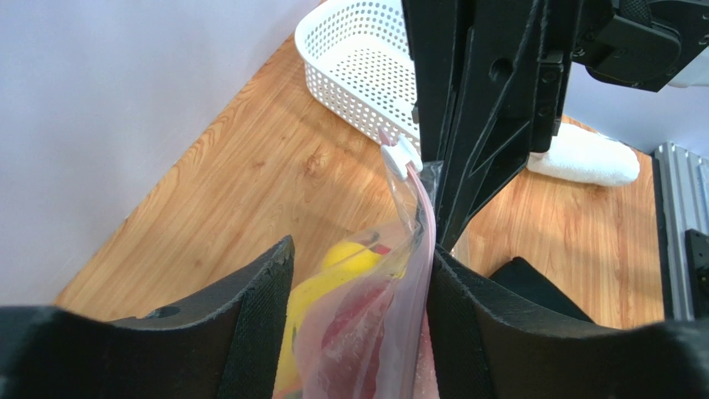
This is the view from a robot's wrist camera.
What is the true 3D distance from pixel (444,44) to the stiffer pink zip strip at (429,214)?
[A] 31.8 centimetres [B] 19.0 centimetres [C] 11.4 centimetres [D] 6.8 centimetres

[D]

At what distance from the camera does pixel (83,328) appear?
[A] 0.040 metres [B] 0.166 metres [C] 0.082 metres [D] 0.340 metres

[A]

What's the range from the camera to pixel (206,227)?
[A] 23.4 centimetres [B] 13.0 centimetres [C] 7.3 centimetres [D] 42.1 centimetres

[D]

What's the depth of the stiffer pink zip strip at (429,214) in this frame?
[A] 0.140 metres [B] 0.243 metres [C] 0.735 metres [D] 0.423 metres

[A]

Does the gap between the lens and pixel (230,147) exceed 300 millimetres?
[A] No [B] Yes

[B]

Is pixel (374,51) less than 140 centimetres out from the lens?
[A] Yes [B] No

[A]

